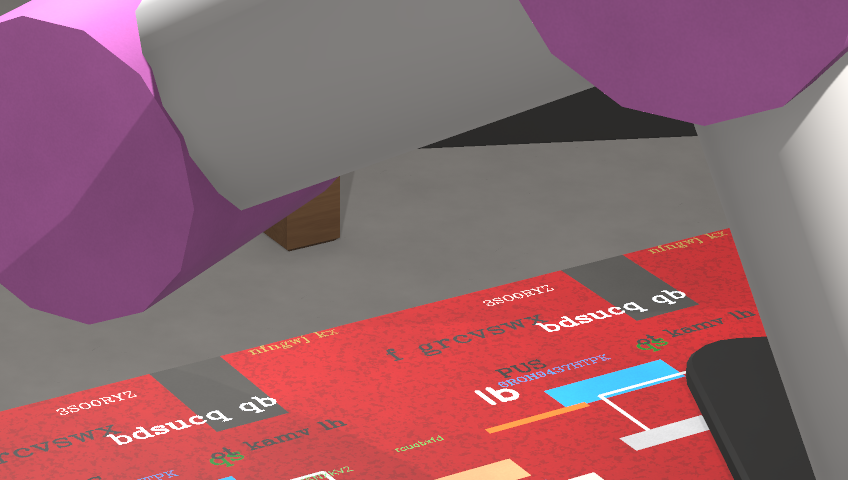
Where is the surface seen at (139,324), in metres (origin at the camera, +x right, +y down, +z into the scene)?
(-0.244, 0.073, 2.880)

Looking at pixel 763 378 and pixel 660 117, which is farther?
pixel 763 378

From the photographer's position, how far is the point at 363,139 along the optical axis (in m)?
0.99

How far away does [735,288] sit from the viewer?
144.4cm

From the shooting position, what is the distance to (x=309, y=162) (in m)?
1.02

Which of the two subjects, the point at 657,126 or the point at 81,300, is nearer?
the point at 81,300

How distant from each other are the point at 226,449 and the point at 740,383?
0.682ft

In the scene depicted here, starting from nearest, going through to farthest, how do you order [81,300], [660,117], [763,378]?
[81,300] < [660,117] < [763,378]

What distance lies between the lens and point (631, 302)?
142.9cm

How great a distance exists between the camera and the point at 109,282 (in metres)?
1.07

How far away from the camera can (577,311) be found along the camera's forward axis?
1.42m

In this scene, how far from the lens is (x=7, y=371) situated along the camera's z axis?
2796 millimetres

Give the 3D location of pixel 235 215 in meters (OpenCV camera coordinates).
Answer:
(-0.060, -0.008, 1.073)

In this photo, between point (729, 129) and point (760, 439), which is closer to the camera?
point (729, 129)

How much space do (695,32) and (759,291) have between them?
0.09m

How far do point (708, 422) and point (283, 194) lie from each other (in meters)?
0.32

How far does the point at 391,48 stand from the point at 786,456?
39.0 cm

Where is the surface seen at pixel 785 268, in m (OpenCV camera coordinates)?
(0.094, 0.007, 0.874)

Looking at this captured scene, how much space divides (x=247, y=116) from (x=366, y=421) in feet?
1.10

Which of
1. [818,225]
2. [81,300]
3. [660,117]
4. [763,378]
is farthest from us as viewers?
[763,378]

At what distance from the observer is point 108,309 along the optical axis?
3.529ft

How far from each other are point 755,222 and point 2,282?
1.031ft

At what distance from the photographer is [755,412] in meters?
1.32
